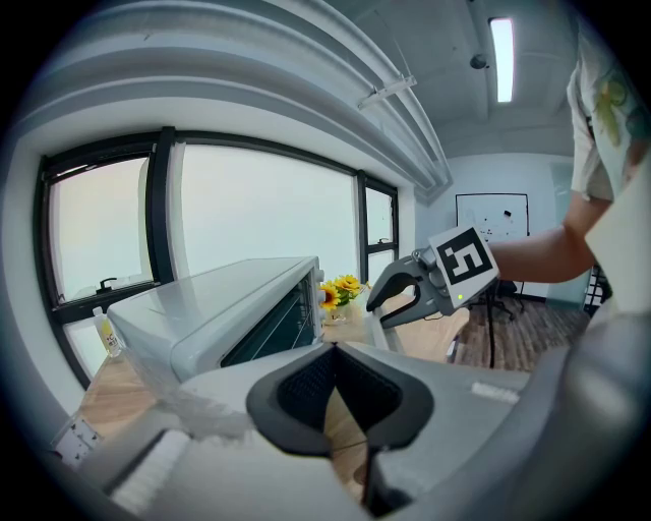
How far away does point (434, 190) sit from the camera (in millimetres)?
2129

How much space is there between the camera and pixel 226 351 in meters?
0.090

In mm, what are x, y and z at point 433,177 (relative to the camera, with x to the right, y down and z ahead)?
(1595, -1291, 1879)

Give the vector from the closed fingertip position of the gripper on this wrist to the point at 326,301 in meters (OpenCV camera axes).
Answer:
(-0.016, 0.076, 0.390)

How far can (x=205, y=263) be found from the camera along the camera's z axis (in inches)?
30.14

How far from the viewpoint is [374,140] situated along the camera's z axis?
1154mm

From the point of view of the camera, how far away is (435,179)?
1.941m

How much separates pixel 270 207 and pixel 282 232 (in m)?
0.197

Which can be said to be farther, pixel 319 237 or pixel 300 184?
pixel 319 237

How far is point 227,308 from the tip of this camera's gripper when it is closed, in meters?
0.103

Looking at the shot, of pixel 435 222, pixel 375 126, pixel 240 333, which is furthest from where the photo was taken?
pixel 435 222

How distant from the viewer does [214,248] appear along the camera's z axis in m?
0.787

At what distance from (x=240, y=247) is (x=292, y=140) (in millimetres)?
803

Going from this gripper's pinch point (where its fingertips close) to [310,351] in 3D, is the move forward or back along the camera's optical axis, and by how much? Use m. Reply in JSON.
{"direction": "back", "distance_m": 0.022}

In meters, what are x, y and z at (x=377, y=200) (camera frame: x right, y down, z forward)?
(0.602, -0.752, 1.745)

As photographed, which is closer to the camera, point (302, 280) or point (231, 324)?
point (231, 324)

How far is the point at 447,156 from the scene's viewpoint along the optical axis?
72.24 inches

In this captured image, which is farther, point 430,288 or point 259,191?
point 259,191

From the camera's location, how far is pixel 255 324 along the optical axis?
13.2 cm

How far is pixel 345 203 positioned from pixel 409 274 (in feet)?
4.445

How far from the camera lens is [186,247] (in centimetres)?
68.4

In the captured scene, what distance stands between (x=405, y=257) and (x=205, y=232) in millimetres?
993

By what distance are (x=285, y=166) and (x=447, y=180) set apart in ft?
8.031

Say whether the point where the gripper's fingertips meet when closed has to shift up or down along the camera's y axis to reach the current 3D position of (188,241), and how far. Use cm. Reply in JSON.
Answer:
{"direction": "up", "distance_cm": 17.2}

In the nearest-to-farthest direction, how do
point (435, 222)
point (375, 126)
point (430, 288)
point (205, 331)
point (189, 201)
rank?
point (205, 331), point (430, 288), point (189, 201), point (375, 126), point (435, 222)

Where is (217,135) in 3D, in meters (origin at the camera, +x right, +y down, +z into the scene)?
(-0.651, -0.746, 0.627)

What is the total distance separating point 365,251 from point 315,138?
1123 millimetres
